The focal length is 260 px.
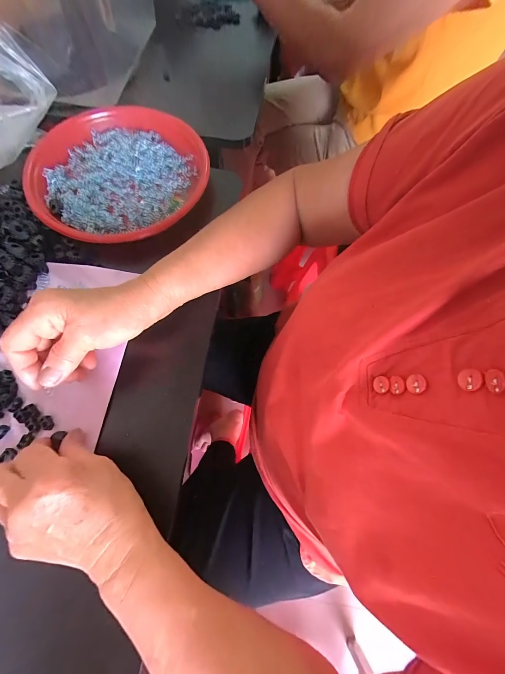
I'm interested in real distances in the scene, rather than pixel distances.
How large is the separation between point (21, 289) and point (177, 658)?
377 millimetres

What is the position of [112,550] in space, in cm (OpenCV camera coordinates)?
(-10.3, 15.7, 19.2)

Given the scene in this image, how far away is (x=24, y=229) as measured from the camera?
1.057ft

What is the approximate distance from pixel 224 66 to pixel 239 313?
76.1cm

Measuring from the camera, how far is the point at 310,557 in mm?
357

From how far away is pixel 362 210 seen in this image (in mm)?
245

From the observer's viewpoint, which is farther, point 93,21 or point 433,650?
point 93,21

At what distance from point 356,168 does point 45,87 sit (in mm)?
453

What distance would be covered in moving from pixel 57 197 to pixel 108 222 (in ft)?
0.269

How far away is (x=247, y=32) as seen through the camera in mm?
517

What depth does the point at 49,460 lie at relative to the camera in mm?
211

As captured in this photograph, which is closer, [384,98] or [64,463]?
[64,463]

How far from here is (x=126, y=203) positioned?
358 millimetres

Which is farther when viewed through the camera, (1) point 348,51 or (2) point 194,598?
(1) point 348,51

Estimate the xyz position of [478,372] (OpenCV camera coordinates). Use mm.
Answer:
(123, 19, 142)

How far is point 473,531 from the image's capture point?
13.3 centimetres

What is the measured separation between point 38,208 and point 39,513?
33.9cm

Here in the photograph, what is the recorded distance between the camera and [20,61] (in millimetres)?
350

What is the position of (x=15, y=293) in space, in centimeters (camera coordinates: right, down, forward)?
(-27.8, -5.1, 30.7)

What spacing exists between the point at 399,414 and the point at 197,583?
204 millimetres

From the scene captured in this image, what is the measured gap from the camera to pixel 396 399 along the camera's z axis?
178 mm

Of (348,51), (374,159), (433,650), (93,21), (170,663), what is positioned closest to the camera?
(433,650)

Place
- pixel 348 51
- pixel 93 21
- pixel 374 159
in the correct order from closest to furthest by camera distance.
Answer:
1. pixel 374 159
2. pixel 93 21
3. pixel 348 51
